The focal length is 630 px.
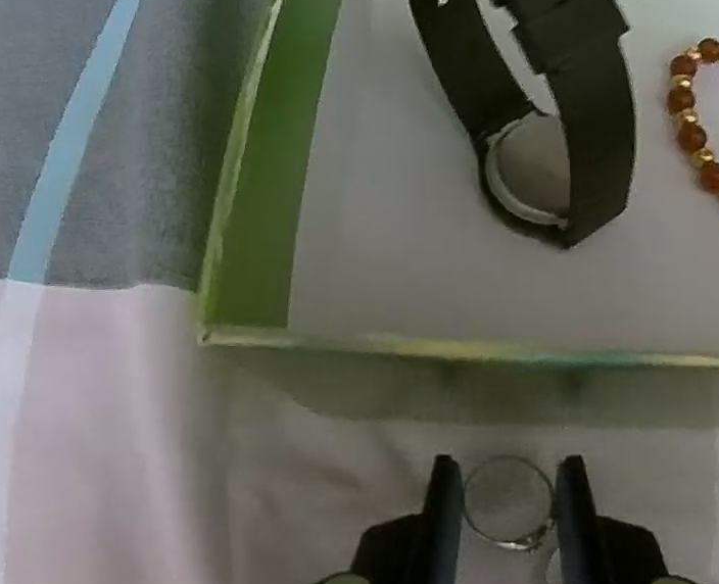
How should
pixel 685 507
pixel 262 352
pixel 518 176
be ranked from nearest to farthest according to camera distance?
pixel 262 352
pixel 685 507
pixel 518 176

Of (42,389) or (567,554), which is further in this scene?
(42,389)

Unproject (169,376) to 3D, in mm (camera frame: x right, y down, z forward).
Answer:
(-43, 18, 136)

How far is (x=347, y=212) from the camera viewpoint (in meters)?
0.154

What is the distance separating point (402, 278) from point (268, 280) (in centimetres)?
5.6

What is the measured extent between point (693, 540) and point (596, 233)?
0.077 m

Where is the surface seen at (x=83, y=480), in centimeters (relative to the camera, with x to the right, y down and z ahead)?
(-7.2, 4.5, 14.3)

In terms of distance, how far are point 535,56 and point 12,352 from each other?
150 millimetres

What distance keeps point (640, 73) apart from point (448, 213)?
71 millimetres

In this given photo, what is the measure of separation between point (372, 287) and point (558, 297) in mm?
43

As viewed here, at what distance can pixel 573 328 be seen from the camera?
13.8 cm

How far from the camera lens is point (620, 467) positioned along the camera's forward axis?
0.417 feet

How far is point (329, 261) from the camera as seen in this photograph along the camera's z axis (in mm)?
151

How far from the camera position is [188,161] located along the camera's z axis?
0.159 metres

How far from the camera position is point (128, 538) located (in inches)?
5.38

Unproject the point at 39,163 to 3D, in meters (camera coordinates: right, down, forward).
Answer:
(-0.102, -0.039, 0.176)

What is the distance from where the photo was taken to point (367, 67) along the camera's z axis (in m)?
0.168

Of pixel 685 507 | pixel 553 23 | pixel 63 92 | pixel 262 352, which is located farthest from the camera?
pixel 63 92

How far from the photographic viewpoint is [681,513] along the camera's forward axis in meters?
0.121

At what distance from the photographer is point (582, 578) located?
79 mm

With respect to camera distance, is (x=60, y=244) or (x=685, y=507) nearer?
(x=685, y=507)

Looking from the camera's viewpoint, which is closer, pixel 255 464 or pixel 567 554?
pixel 567 554

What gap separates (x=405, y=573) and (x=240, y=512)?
6.2cm
